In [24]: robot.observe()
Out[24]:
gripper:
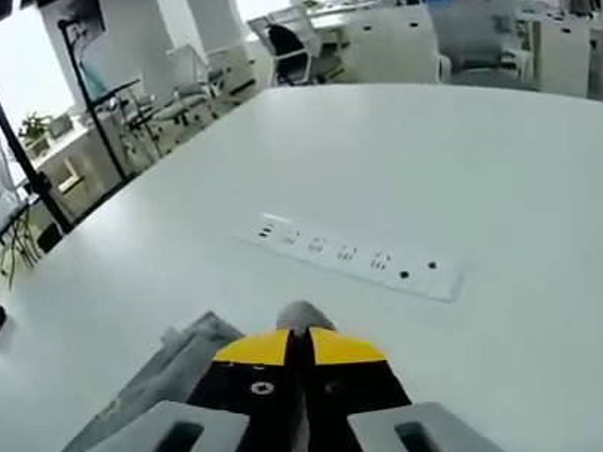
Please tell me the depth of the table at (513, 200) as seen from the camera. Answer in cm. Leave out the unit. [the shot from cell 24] 34.8
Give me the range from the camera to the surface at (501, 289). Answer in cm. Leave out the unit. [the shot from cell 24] 26.9
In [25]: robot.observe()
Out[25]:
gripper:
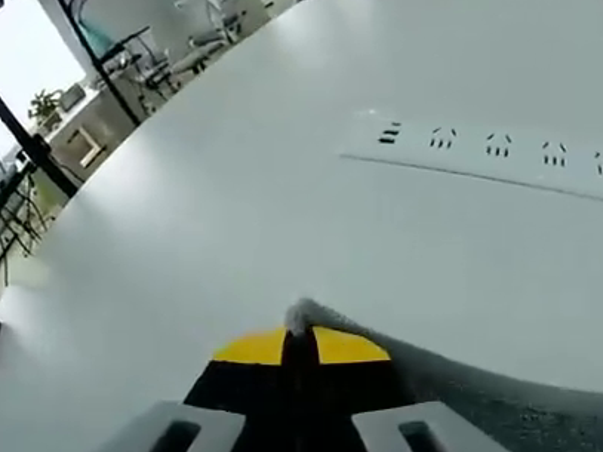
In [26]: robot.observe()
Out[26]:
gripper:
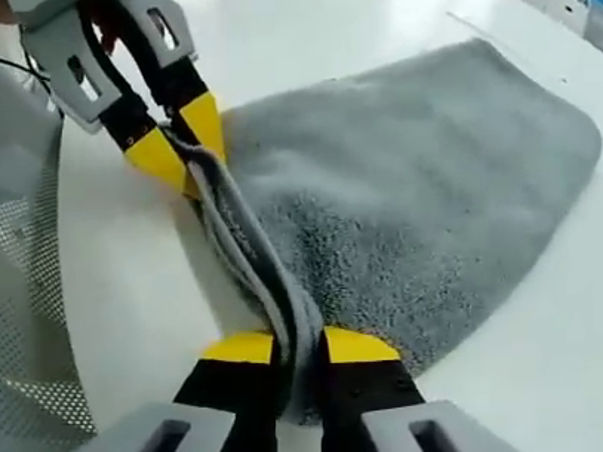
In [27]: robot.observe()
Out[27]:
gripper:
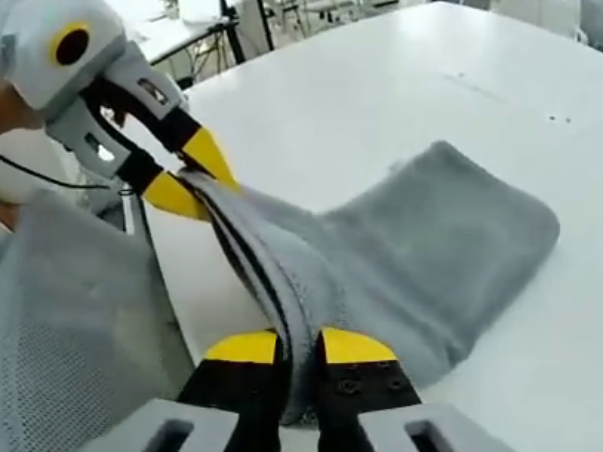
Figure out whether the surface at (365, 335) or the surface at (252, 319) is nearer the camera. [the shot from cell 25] surface at (365, 335)
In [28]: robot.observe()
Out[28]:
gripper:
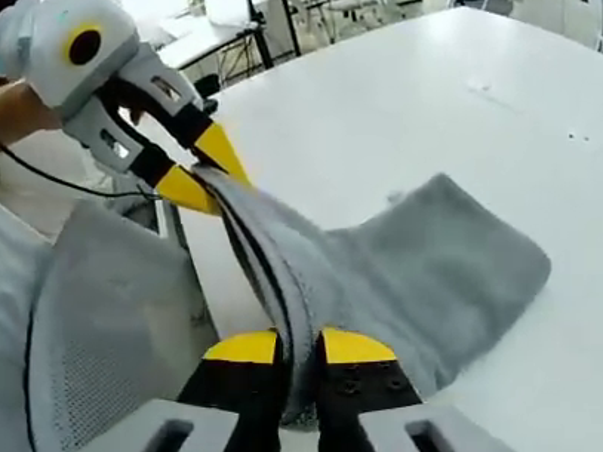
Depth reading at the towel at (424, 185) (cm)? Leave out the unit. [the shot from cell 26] 16.3
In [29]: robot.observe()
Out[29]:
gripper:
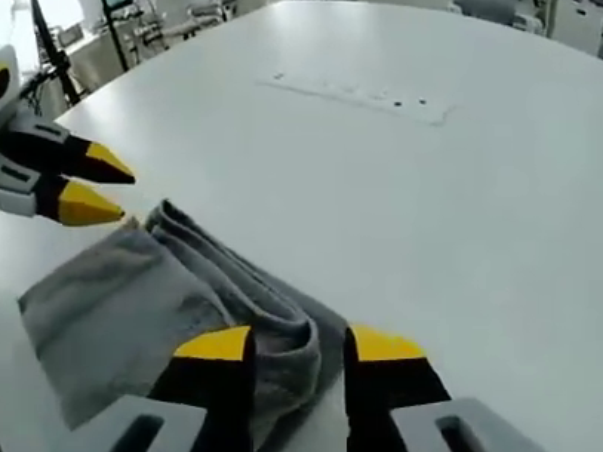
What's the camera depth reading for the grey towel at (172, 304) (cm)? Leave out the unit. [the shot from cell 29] 17.8
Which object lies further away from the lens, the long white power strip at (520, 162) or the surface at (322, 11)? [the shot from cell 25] surface at (322, 11)
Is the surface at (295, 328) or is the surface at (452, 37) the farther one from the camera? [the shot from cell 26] surface at (452, 37)
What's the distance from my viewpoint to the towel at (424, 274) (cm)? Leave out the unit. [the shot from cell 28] 29.4
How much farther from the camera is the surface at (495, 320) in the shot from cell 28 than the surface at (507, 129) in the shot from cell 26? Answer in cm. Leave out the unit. 5.5
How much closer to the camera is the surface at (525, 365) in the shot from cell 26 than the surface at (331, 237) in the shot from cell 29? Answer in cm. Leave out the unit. 12.7
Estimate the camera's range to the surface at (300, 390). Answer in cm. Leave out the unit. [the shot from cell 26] 10.4
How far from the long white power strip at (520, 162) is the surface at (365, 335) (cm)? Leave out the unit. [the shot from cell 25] 14.6
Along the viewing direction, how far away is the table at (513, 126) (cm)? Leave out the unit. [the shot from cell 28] 41.1
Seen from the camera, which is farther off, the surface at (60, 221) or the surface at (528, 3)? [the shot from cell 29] surface at (528, 3)
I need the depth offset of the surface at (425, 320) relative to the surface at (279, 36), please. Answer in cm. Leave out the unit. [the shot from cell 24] -186.8
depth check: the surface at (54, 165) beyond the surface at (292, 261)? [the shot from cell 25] yes
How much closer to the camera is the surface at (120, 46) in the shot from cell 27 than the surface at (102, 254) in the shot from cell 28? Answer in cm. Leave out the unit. 15.0
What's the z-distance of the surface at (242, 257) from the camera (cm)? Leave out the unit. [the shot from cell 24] 40.9
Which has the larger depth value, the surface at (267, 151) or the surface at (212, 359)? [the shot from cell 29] surface at (267, 151)
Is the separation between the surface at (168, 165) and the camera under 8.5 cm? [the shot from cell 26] no
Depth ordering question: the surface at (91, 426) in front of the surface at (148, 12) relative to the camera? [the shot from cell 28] yes
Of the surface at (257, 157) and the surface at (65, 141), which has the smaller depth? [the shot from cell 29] surface at (65, 141)
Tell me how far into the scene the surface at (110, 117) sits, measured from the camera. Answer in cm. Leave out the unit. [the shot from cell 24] 183.6
